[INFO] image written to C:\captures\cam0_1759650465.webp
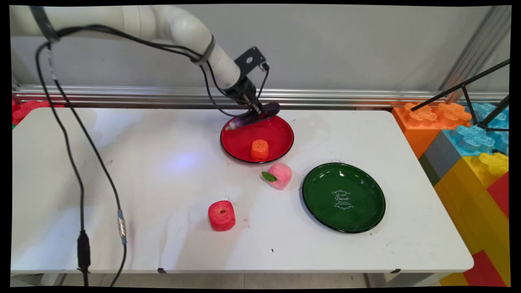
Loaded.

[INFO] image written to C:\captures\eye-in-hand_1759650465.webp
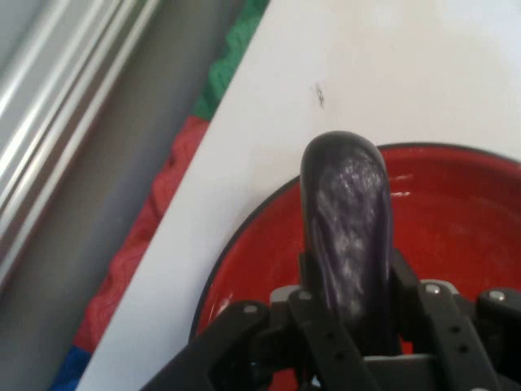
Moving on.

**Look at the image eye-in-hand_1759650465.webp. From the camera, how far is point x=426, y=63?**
32 cm

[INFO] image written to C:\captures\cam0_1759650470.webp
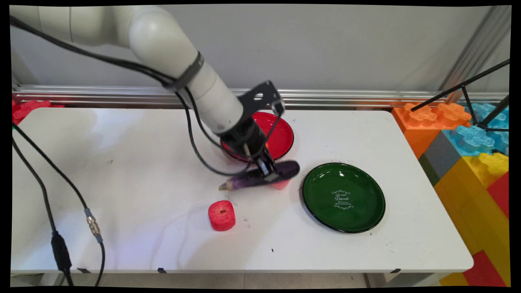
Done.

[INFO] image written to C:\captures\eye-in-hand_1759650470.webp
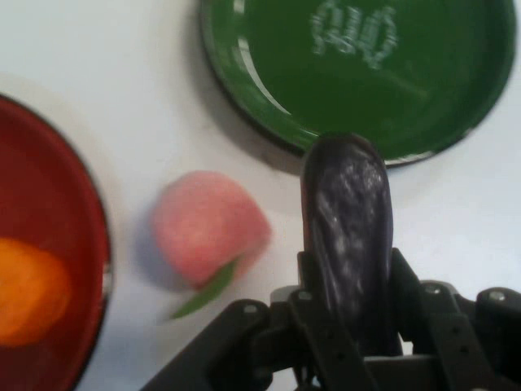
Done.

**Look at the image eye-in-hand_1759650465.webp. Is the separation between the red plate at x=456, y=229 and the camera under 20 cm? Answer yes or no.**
no

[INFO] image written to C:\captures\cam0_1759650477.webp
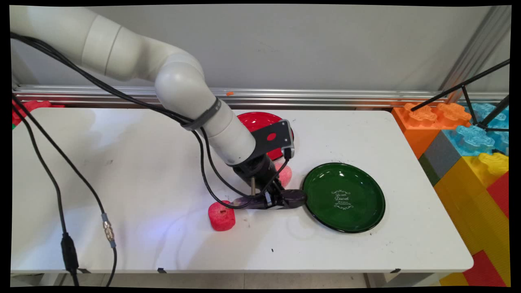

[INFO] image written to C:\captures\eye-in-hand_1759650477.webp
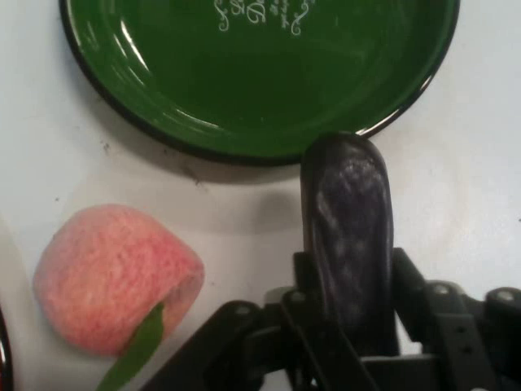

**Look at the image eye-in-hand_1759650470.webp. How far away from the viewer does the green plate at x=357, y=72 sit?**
35 cm

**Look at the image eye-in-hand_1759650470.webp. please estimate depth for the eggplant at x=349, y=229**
17 cm

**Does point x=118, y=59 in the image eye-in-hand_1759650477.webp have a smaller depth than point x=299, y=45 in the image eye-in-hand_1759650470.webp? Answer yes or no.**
yes

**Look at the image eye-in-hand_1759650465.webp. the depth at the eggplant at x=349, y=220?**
16 cm

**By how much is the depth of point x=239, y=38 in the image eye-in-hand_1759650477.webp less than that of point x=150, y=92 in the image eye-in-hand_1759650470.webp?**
6 cm

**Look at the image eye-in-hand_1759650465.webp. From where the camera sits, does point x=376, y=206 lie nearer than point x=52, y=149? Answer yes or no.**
yes

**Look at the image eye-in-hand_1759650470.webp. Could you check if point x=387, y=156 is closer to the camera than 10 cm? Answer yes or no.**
no

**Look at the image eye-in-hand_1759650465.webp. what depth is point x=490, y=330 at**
14 cm

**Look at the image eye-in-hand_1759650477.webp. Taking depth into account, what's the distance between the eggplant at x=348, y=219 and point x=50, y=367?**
18 cm

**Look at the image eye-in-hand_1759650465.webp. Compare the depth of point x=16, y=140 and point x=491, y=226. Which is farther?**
point x=16, y=140

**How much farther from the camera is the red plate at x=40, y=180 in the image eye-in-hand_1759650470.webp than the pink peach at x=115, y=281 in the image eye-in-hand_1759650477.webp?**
12 cm

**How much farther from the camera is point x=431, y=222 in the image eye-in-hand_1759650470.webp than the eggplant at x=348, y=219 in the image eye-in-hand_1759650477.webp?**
17 cm

